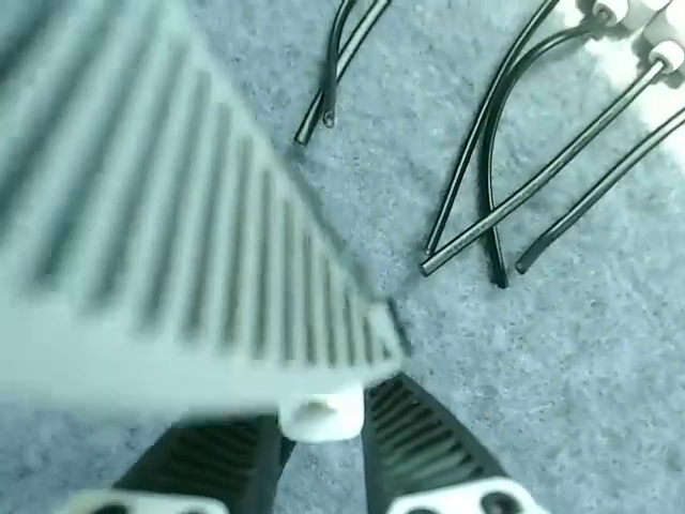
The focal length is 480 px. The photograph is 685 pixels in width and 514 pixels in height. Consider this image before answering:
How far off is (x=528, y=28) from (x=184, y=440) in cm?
18.7

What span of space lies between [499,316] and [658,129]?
9.9 cm

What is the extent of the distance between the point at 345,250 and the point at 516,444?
9.7 centimetres

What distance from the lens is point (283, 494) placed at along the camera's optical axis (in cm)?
17.4

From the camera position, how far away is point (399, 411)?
3.86 inches

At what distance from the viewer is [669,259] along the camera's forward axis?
0.19 metres

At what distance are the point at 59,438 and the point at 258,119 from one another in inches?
5.29

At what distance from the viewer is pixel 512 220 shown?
18.6 cm

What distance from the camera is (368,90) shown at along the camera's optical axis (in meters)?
0.18

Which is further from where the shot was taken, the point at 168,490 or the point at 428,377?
the point at 428,377

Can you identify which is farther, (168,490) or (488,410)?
(488,410)

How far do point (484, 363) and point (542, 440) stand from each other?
36 mm

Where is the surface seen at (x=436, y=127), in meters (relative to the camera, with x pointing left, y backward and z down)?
(-0.032, -0.186, -0.050)

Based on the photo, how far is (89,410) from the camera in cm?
17.1

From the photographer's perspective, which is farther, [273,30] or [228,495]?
[273,30]

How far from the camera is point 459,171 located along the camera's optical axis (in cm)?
18.3

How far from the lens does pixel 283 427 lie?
3.96 inches

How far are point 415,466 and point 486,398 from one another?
0.11 m

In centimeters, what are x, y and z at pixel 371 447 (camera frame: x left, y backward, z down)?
(-0.3, -9.1, 3.6)

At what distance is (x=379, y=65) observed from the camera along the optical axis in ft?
0.61

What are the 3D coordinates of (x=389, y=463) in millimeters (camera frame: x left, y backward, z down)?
(-6, -85, 36)
